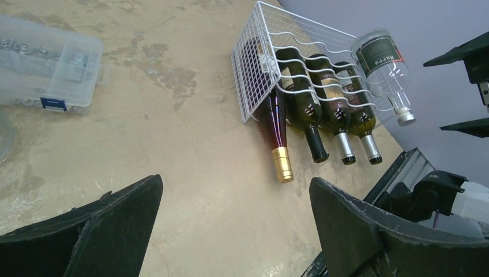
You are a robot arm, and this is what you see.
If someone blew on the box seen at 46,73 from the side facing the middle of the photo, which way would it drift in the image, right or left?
left
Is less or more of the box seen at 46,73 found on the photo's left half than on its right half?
more
